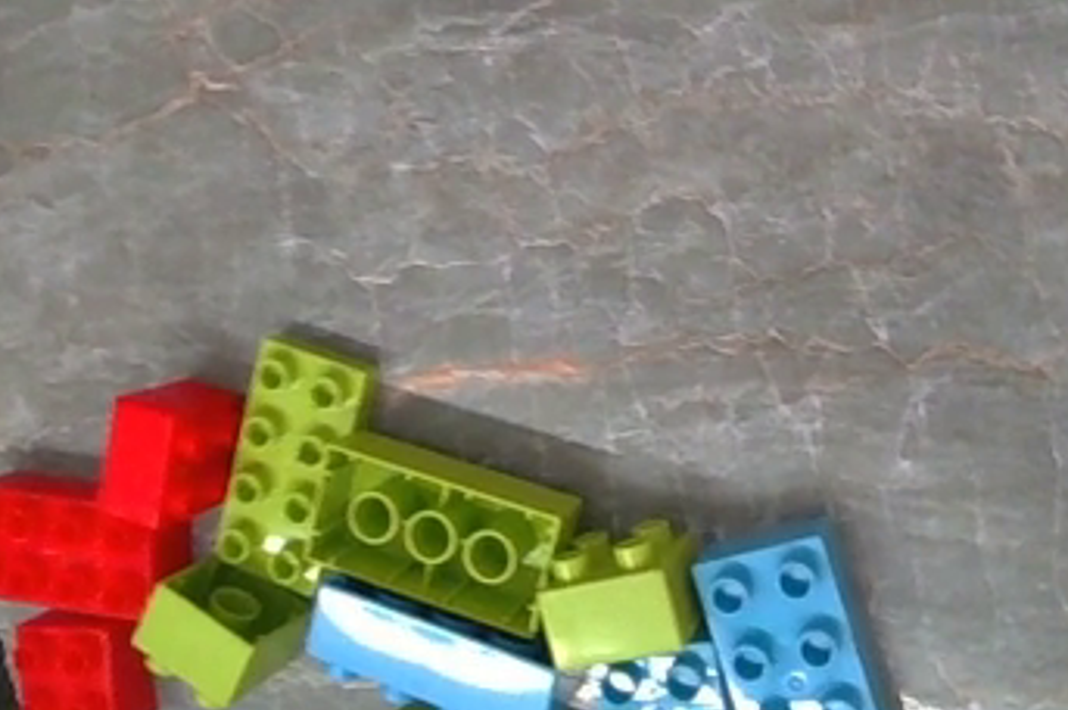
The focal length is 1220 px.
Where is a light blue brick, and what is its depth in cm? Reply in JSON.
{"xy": [804, 677], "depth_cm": 27.7}
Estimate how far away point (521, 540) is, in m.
0.298
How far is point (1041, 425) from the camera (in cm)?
27.9
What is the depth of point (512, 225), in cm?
31.5
